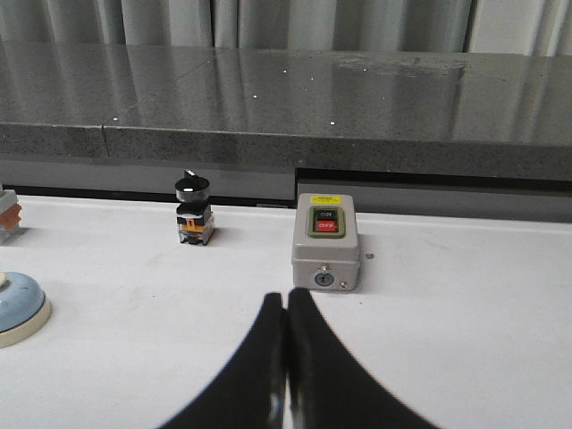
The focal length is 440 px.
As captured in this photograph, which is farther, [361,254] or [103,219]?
[103,219]

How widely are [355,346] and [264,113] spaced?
0.329 meters

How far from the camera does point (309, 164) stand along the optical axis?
49.9cm

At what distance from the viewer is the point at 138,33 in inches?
42.57

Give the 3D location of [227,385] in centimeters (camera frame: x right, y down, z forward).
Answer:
(-0.9, 2.9, 7.2)

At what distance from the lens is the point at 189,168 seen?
1.737ft

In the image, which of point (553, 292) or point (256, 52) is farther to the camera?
point (256, 52)

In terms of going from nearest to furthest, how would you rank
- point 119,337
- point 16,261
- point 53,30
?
point 119,337 → point 16,261 → point 53,30

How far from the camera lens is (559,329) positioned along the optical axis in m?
0.360

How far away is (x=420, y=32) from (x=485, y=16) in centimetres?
13.9

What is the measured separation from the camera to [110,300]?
39.0cm

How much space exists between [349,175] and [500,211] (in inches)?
7.12

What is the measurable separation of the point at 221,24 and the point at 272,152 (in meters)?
0.665

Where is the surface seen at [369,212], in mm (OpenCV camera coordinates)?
(105, 10, 536)

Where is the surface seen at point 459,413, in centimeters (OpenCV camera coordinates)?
(11.6, 13.7, 29.1)

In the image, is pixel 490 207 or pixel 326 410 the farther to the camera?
pixel 490 207

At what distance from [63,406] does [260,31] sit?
94.7 cm

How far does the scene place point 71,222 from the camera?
506 millimetres

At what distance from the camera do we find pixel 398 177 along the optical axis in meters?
0.517

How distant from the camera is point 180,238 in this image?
18.37 inches

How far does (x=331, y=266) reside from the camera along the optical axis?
0.384 meters

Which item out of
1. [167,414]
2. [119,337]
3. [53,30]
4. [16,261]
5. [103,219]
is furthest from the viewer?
[53,30]

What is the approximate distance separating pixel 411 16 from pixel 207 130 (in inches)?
28.82
